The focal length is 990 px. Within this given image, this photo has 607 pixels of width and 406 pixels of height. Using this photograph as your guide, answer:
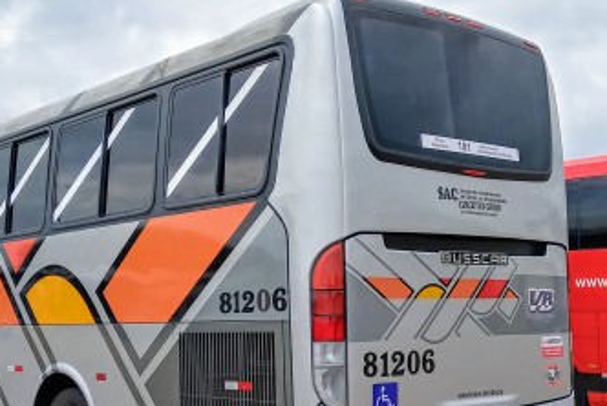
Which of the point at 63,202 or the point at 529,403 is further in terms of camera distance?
the point at 63,202

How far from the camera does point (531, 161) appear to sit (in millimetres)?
7227

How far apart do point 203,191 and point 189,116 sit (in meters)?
0.65

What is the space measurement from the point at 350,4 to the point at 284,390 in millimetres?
2458

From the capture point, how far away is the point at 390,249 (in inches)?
241

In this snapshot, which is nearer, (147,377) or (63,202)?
(147,377)

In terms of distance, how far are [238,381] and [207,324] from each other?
1.61 feet

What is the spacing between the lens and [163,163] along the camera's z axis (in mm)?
7301

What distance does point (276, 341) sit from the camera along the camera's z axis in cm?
605

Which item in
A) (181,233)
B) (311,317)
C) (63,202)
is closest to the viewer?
(311,317)

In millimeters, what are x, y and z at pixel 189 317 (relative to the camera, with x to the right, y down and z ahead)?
(-779, 781, 6787)

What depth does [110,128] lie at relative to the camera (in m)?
8.03

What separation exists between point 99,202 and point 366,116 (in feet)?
9.09

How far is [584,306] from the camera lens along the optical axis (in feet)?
41.0

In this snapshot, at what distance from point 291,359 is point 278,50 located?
1.98 meters

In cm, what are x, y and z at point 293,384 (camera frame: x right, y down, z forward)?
(-6, 109, 591)

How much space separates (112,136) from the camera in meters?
7.99

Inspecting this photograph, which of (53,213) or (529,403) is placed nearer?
(529,403)

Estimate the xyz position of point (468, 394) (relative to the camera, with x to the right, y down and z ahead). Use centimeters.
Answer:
(108, 125, 643)

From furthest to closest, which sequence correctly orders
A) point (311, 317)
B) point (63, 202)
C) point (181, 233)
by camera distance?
point (63, 202) > point (181, 233) > point (311, 317)

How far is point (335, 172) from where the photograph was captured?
5.90 m

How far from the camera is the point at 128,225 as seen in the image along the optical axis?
7496 mm

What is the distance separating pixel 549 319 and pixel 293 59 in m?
2.69
